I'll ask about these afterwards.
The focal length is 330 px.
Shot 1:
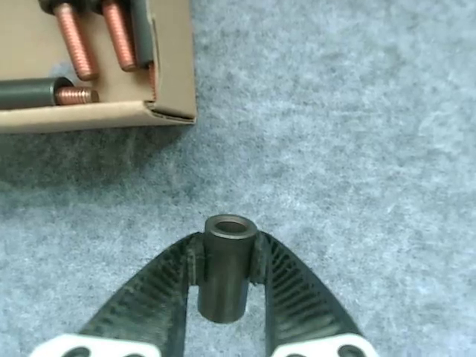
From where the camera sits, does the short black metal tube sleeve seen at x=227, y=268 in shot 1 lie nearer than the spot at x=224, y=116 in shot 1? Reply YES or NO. YES.
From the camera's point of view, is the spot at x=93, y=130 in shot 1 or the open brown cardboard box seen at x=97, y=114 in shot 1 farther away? The spot at x=93, y=130 in shot 1.
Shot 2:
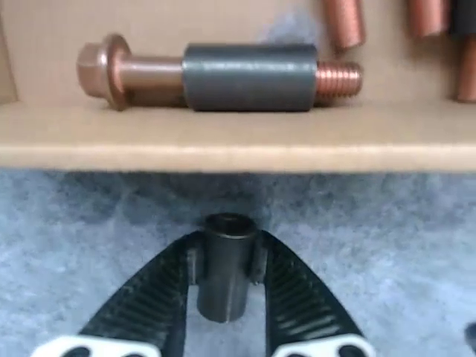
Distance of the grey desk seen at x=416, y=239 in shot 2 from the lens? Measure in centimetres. 11.6cm.
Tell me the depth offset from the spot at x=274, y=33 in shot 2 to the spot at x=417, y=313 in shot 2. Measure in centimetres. 3.2cm.
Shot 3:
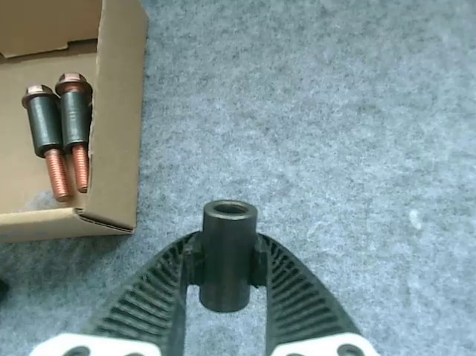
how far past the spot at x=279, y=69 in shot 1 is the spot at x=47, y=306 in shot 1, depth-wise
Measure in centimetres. 3.2cm.
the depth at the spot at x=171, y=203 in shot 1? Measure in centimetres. 15.9cm.
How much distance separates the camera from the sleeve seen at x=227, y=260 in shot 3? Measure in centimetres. 11.2cm.
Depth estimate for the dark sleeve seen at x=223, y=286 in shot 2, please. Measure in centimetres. 11.0cm.
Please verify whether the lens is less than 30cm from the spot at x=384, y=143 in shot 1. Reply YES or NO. YES.
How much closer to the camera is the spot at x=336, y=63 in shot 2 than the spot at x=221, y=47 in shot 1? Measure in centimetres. 5.9cm.
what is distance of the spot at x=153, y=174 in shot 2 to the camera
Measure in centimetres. 11.4cm.
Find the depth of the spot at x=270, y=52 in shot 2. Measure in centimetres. 8.2cm.
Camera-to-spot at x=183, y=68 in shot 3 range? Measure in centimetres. 21.3cm.
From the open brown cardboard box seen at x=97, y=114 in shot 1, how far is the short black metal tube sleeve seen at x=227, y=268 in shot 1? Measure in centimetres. 6.4cm.
